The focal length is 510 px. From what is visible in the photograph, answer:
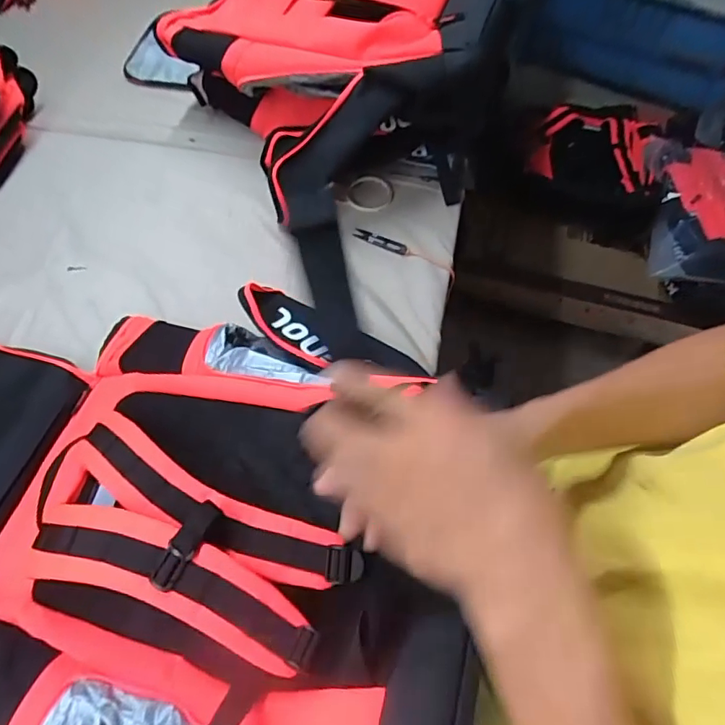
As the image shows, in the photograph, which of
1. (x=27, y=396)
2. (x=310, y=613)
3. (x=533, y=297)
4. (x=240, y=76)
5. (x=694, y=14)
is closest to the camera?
(x=310, y=613)

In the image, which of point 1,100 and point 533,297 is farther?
point 533,297

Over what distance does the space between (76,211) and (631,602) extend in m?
0.969

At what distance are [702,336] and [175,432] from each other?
57.5 centimetres

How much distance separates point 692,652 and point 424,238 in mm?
686

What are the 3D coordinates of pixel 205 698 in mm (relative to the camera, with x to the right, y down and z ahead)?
(-145, 306, 487)

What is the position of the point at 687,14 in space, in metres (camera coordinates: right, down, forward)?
(1.334, -1.434, 2.018)

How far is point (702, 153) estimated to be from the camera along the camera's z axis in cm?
166.9

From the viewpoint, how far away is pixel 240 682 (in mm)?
471

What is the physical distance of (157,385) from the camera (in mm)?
672

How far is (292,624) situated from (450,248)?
61.0cm

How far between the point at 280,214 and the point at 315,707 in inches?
25.71

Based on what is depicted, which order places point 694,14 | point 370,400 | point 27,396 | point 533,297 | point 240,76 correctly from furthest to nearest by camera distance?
point 694,14
point 533,297
point 240,76
point 27,396
point 370,400

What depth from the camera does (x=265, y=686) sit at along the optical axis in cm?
45.5

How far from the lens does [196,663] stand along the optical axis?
0.516 meters

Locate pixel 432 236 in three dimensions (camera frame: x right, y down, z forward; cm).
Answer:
(12.0, -21.8, 85.7)

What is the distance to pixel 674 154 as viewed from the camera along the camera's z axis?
1658mm

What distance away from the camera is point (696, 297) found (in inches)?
57.79

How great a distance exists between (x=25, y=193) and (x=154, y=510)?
2.396 ft

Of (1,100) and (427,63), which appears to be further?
(1,100)

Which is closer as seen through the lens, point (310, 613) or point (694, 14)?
point (310, 613)

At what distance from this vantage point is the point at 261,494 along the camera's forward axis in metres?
0.605

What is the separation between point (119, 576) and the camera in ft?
1.468
